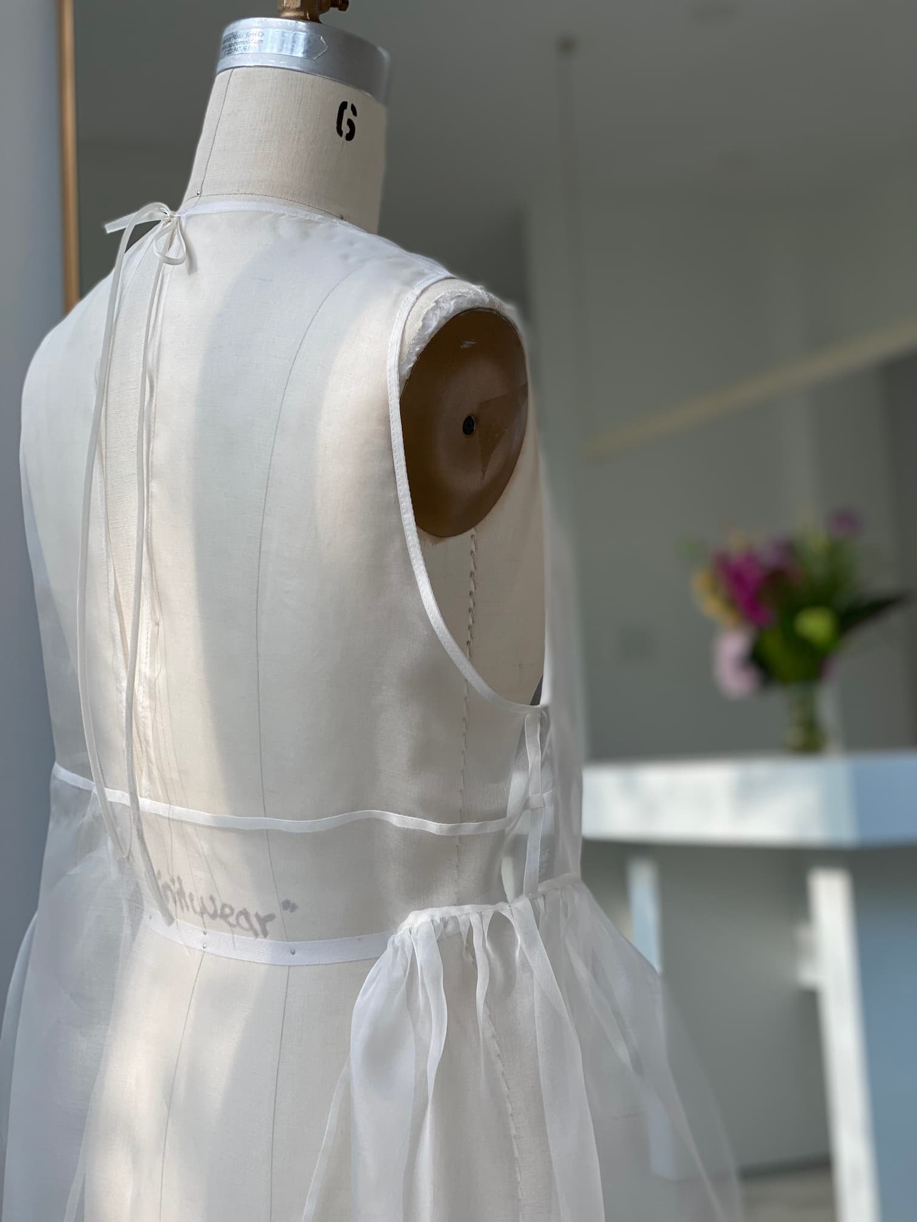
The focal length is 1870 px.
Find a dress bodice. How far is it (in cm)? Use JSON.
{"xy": [268, 567], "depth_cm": 103.2}
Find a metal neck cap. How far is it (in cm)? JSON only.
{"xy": [306, 53], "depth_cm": 112.1}
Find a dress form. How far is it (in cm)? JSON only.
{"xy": [444, 357], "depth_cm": 101.5}
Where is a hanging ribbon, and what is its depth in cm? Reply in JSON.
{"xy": [165, 257], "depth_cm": 107.4}
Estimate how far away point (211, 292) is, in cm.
107.3
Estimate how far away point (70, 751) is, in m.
1.19
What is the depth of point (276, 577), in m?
1.03
